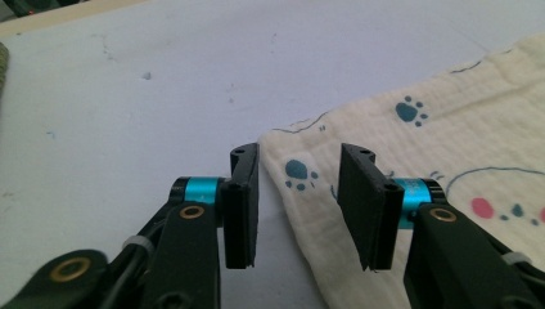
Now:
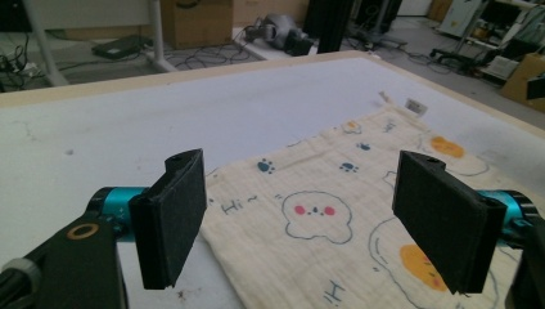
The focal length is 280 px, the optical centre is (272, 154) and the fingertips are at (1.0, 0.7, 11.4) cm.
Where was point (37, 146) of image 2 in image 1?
[114, 67]
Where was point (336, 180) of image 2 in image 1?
out of view
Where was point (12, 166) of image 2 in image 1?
[88, 96]
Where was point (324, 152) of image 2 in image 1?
[529, 84]
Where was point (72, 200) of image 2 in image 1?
[149, 146]
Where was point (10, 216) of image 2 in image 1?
[84, 166]
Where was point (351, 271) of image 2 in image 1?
out of view
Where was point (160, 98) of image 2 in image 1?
out of view
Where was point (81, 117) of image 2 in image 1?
[162, 26]
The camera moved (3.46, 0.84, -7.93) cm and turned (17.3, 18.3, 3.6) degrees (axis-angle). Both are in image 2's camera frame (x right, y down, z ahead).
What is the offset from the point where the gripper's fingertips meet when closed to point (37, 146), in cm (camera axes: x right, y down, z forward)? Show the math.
Match in image 1: (114, 67)
Lens distortion: small
Corrected for the turn = (114, 67) rotated by (-17.3, -18.3, -3.6) degrees = (-27, 159)
Disparity in x = -27 − 37 = -64 px
Pixels from centre = -27 − 272 = -299 px
Depth = (focal length × move right − pixels from centre × move ahead) / disparity = (280 × 3.46 − (-299) × (-7.93)) / (-64) = (968.8 − 2371.07) / (-64) = -1402.27 / (-64) = 21.9 cm
Right of the camera ≈ -18.6 cm
Down from the camera ≈ -0.7 cm
Offset = (right, down, depth) − fingertips = (-18.6, -0.7, 21.9) − (1.0, 0.7, 11.4) = (-19.6, -1.4, 10.5) cm
Between the fingers? no
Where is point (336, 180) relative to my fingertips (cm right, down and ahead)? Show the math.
Match in image 1: out of view, so can't triangulate
Depth ≈ 24.5 cm
Right of the camera = (x − centre x) × depth / focal length = (336 − 272) × 24.5 / 280 = 5.6 cm
Down from the camera = (y − centre y) × depth / focal length = (180 − 154) × 24.5 / 280 = 2.3 cm
Offset = (right, down, depth) − fingertips = (5.6, 2.3, 24.5) − (1.0, 0.7, 11.4) = (4.6, 1.6, 13.1) cm
Between the fingers? no
